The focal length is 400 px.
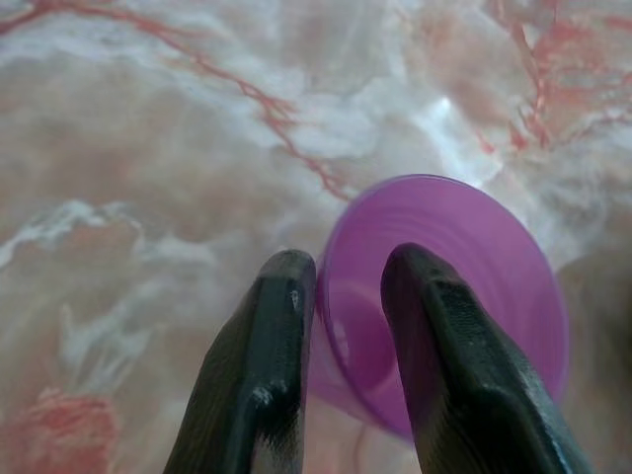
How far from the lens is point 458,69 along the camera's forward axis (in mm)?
279

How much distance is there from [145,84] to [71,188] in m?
0.085

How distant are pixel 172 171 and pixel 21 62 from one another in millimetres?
139

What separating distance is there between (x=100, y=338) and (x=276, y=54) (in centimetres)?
20.8

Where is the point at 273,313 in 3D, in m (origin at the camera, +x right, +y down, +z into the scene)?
(-0.008, 0.013, 0.069)

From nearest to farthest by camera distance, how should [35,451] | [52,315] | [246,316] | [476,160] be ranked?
[246,316]
[35,451]
[52,315]
[476,160]

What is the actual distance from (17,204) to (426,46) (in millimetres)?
275

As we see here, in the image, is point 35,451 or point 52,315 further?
point 52,315

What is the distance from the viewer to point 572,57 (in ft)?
0.968

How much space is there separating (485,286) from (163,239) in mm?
148

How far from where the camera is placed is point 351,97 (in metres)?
0.258

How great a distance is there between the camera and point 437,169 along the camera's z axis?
23.3cm

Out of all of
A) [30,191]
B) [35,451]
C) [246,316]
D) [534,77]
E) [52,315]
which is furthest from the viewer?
[534,77]

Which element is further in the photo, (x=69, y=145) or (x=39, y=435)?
(x=69, y=145)

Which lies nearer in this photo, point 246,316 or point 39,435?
point 246,316

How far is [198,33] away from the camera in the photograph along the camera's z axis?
281 millimetres

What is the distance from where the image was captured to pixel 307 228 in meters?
0.206

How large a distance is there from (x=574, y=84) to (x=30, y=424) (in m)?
0.366

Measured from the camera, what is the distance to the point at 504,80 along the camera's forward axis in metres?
0.278

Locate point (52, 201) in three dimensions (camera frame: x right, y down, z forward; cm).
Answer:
(-13.6, -1.9, 20.5)

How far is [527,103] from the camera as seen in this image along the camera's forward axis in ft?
0.879

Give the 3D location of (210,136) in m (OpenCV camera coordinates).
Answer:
(-0.062, -0.059, 0.234)

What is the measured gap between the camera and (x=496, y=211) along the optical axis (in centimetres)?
14.9
